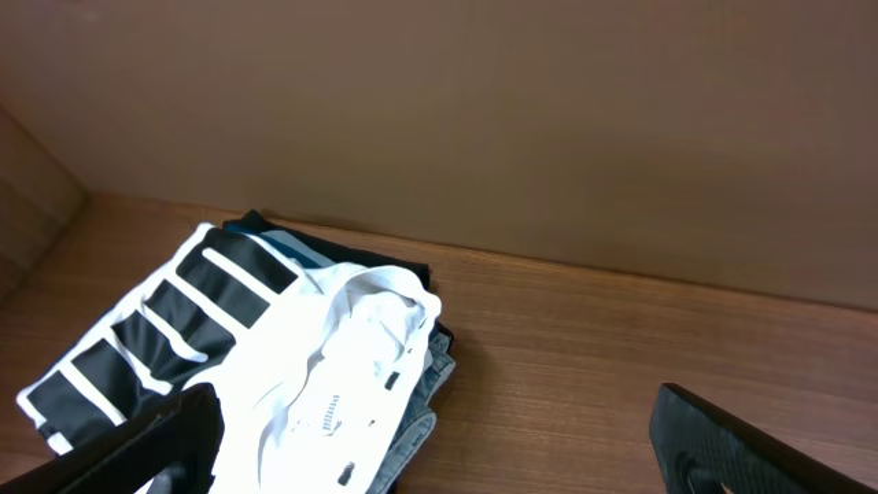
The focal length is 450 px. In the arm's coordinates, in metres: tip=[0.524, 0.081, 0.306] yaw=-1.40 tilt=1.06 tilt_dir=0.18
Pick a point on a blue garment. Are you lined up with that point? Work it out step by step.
Blue garment: pixel (419, 417)
Spot straight below the gripper: below the picture
Gap right in the picture ≈ -0.015 m
Gap up in the picture ≈ 0.055 m
Picture right, in the arm's axes = (cos(yaw), sin(yaw)) = (cos(-1.40), sin(-1.40)) = (0.170, -0.985)
Picture up, in the arm's axes = (-sin(yaw), cos(yaw)) = (0.985, 0.170)
Move = gap right * picture right + gap up * picture up = -0.015 * (0.170, -0.985) + 0.055 * (0.985, 0.170) = (0.052, 0.024) m
Goal = tip + move = (0.524, 0.081) + (0.052, 0.024) = (0.576, 0.105) m
Length of the move = sqrt(0.052^2 + 0.024^2) = 0.057 m
Lined up (within 0.02 m)? 0.057 >= 0.02, so no
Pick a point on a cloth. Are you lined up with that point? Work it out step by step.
Cloth: pixel (264, 316)
Spot straight below the gripper: below the picture
Gap right in the picture ≈ -0.120 m
Gap up in the picture ≈ 0.105 m
Picture right, in the arm's axes = (cos(yaw), sin(yaw)) = (cos(-1.40), sin(-1.40)) = (0.170, -0.985)
Picture up, in the arm's axes = (-sin(yaw), cos(yaw)) = (0.985, 0.170)
Move = gap right * picture right + gap up * picture up = -0.120 * (0.170, -0.985) + 0.105 * (0.985, 0.170) = (0.083, 0.136) m
Goal = tip + move = (0.524, 0.081) + (0.083, 0.136) = (0.607, 0.217) m
Length of the move = sqrt(0.083^2 + 0.136^2) = 0.159 m
Lined up (within 0.02 m)? 0.159 >= 0.02, so no
